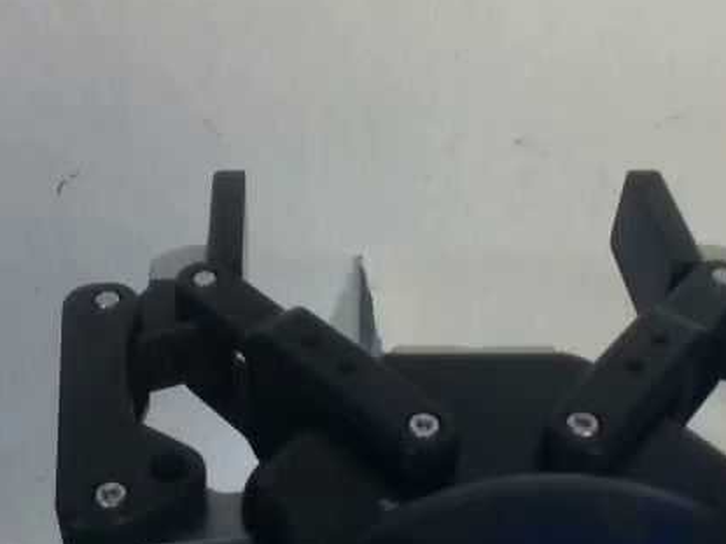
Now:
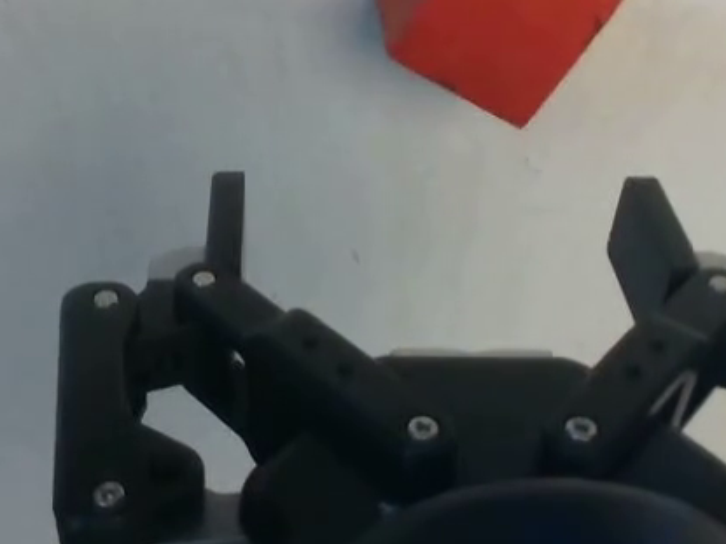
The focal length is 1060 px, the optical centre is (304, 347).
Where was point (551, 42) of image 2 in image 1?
out of view
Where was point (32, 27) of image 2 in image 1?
out of view
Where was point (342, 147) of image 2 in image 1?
out of view
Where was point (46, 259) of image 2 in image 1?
out of view
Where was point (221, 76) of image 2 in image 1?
out of view
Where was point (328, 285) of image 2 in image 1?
out of view
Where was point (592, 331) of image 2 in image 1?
out of view
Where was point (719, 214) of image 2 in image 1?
out of view
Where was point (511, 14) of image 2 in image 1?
out of view
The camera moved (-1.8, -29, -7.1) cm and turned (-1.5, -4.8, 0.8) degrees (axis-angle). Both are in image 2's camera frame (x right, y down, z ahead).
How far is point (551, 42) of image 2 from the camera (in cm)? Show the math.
In image 1: out of view, so can't triangulate
Depth ≈ 29.4 cm
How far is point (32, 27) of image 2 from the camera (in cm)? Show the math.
In image 1: out of view, so can't triangulate
Depth ≈ 34.2 cm
